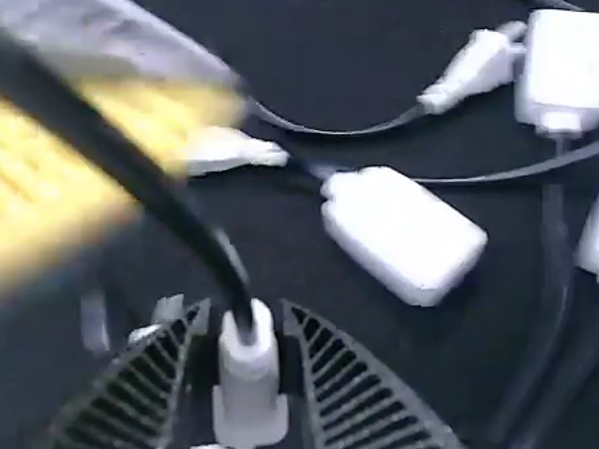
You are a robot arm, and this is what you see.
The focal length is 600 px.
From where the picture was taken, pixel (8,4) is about 7.7 cm away.
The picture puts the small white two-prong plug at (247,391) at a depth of 11.8 cm.
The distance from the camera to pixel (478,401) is 20.2 cm.
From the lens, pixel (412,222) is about 21.4 cm away.
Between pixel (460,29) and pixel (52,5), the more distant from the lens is pixel (460,29).
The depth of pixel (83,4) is 8.2 cm.
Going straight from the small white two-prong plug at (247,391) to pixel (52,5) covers 7.6 cm.
